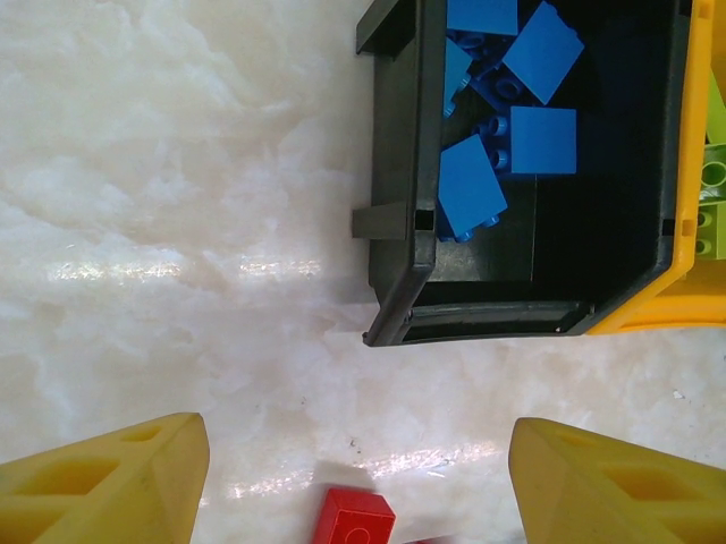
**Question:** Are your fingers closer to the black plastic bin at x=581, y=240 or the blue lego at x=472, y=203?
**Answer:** Go with the blue lego.

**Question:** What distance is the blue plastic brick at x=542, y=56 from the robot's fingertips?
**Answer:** Close to 0.203m.

